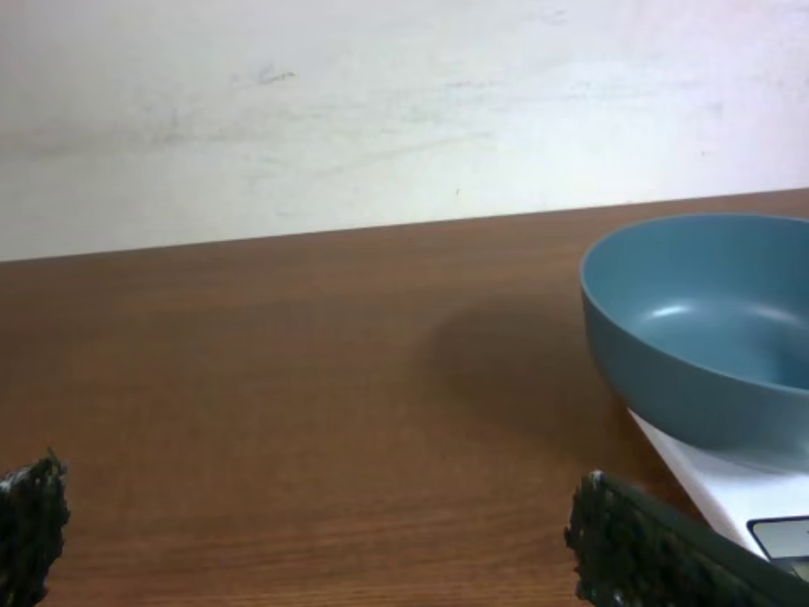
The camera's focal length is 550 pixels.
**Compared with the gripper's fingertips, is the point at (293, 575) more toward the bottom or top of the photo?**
Bottom

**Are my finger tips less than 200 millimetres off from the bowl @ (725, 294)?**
No

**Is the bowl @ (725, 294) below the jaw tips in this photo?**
No

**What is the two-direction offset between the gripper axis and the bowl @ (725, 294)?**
Right 248 millimetres, then down 71 millimetres

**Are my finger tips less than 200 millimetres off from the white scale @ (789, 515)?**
No

